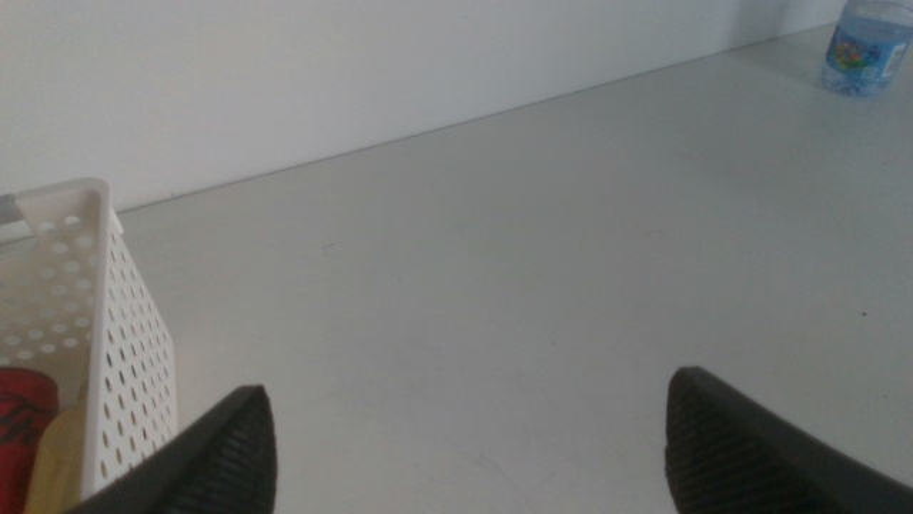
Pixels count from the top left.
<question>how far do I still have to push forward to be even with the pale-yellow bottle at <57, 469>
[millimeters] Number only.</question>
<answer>183</answer>
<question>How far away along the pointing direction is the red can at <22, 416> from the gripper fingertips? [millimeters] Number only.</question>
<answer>221</answer>
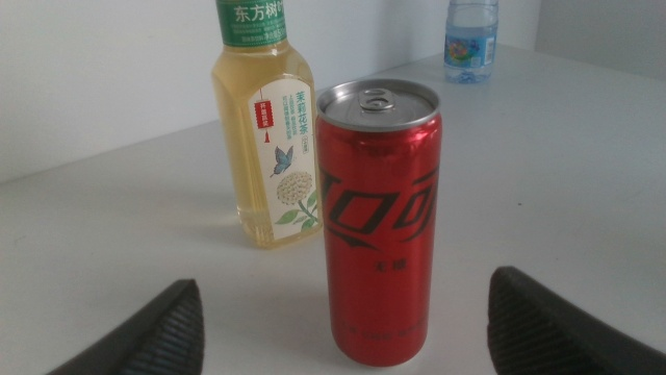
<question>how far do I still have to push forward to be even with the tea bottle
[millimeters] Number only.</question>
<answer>198</answer>
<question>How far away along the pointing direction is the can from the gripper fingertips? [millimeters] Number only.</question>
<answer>89</answer>
